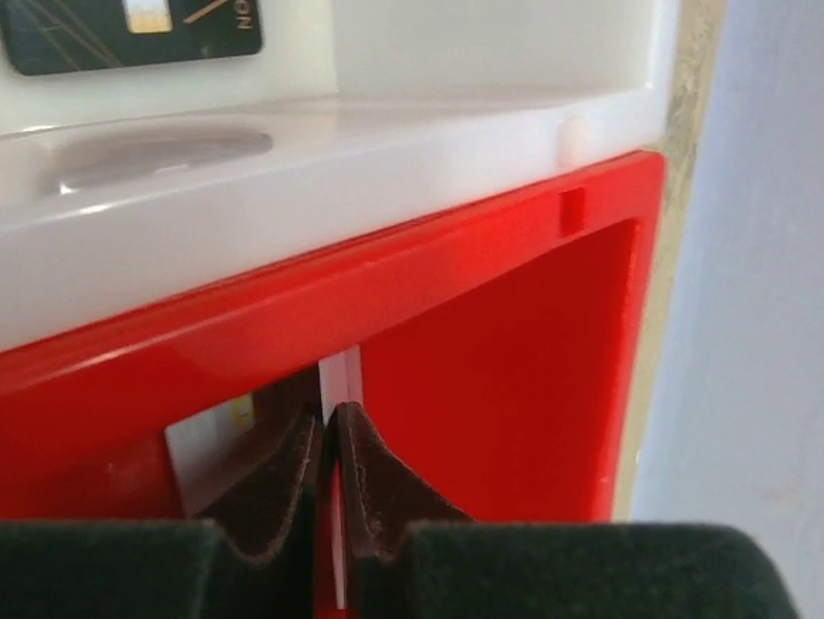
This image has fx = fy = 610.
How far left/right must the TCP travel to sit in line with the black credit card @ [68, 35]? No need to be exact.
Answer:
0.05 meters to the left
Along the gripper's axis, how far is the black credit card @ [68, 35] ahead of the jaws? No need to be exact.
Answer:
0.03 meters
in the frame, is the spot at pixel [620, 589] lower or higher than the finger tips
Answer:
lower
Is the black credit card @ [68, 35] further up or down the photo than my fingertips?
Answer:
up
